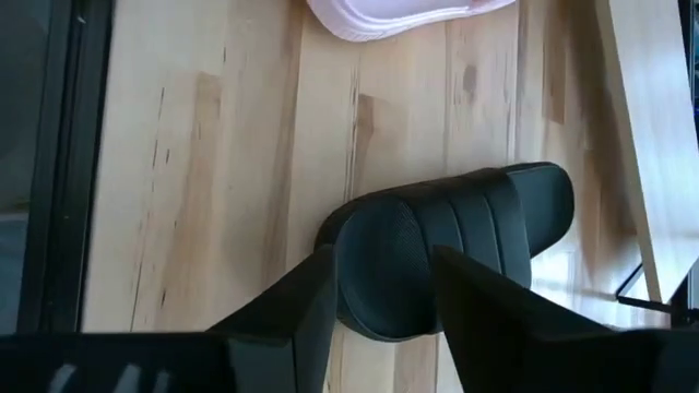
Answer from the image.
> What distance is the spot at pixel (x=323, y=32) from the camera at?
22.3 cm
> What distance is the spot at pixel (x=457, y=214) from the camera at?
21.9 cm
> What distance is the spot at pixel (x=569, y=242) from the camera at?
38.4 cm
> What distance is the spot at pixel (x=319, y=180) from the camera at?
22.1 cm
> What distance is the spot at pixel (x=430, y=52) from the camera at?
27.2 cm
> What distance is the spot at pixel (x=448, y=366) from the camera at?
28.2 cm
